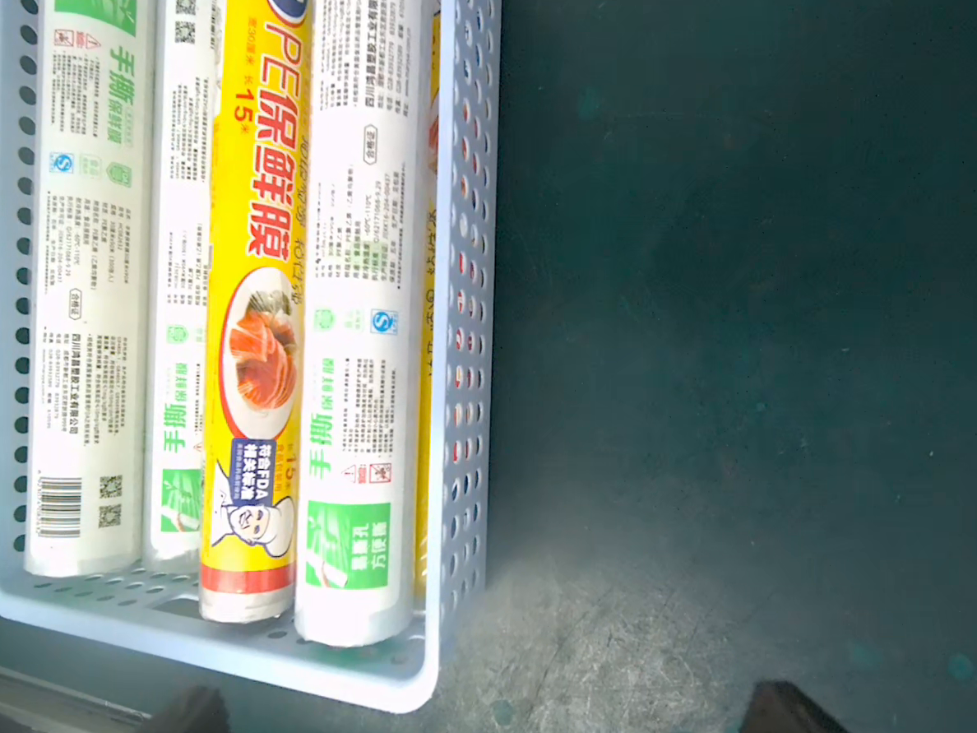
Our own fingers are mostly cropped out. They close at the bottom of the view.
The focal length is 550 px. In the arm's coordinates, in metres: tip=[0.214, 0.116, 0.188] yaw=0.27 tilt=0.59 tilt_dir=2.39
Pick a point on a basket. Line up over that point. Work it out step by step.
Basket: at (138, 610)
Spot straight below the gripper: (595, 540)
Offset right in the image ~ -0.206 m
Offset up in the image ~ -0.034 m
Image right, in the arm's axes = (cos(yaw), sin(yaw)) = (cos(0.27), sin(0.27)) = (0.964, 0.267)
Image up, in the arm's axes = (-sin(yaw), cos(yaw)) = (-0.267, 0.964)
Move = offset right * image right + offset up * image up = -0.206 * (0.964, 0.267) + (-0.034) * (-0.267, 0.964) = (-0.190, -0.088) m
Goal = tip + move = (0.214, 0.116) + (-0.190, -0.088) = (0.024, 0.028) m
Length of the move = sqrt((-0.190)**2 + (-0.088)**2) = 0.209 m
Already lined up (within 0.02 m)? 0.209 >= 0.02, so no
